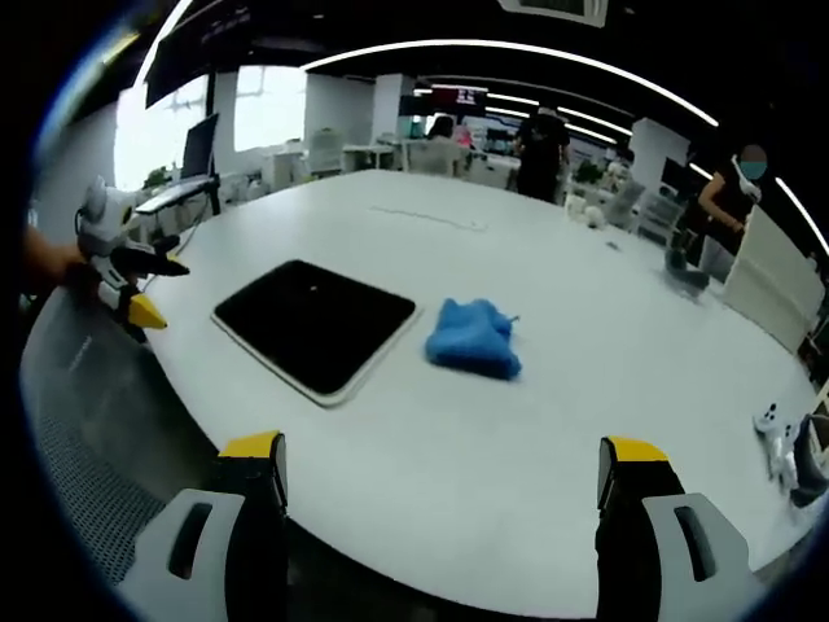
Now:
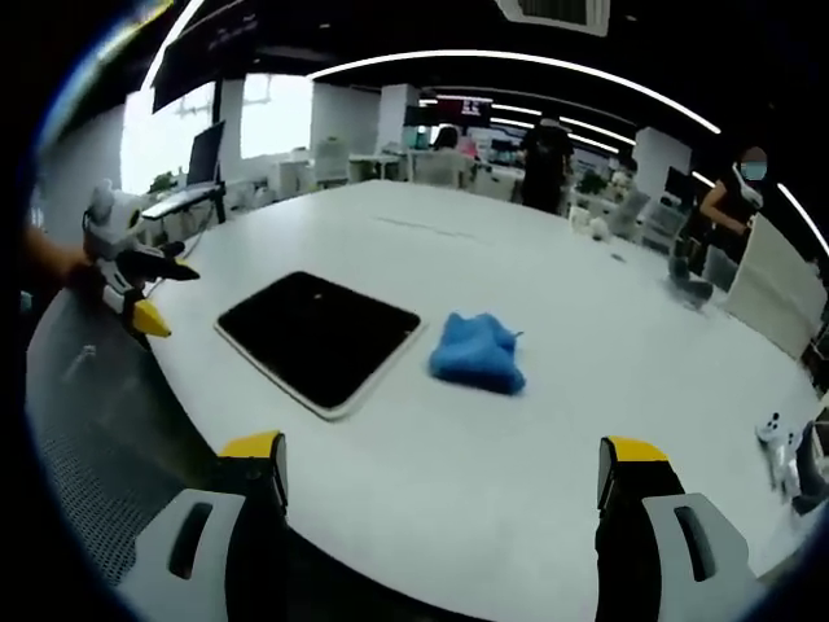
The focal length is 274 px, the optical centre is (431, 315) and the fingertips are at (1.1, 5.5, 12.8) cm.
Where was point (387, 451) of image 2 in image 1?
[384, 438]
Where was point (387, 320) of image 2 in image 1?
[383, 307]
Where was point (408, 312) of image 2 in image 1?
[404, 299]
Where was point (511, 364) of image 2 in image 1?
[507, 349]
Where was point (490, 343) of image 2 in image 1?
[487, 328]
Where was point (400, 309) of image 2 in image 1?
[397, 295]
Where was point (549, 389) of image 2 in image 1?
[546, 375]
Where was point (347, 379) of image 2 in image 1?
[344, 365]
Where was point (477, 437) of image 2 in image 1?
[474, 424]
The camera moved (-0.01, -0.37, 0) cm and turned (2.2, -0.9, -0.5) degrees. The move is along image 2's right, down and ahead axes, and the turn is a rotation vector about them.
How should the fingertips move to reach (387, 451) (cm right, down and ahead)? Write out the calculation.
In image 1: (384, 438)
Lens distortion: small
Corrected for the turn = (384, 438) rotated by (-2.2, 0.9, 0.5) degrees = (386, 450)
Disparity in x = 386 - 387 = -1 px, too small to triangulate
Depth by eye ~ 18.4 cm
Right of the camera ~ -3.2 cm
Down from the camera ~ 10.1 cm
From the fingertips = (right, down, depth) - fingertips = (-3.2, 10.1, 18.4) - (1.1, 5.5, 12.8) = (-4.3, 4.6, 5.6) cm
Between the fingers? no
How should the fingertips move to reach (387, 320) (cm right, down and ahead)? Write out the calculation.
In image 1: (383, 307)
Lens distortion: small
Corrected for the turn = (383, 307) rotated by (-2.2, 0.9, 0.5) degrees = (387, 317)
Disparity in y = 317 - 320 = -3 px, too small to triangulate
Depth by eye ~ 30.4 cm
Right of the camera = (x - centre x) * depth / focal length = (387 - 431) * 30.4 / 274 = -4.9 cm
Down from the camera = (y - centre y) * depth / focal length = (320 - 315) * 30.4 / 274 = 0.6 cm
From the fingertips = (right, down, depth) - fingertips = (-4.9, 0.6, 30.4) - (1.1, 5.5, 12.8) = (-6.0, -4.9, 17.6) cm
Between the fingers? no
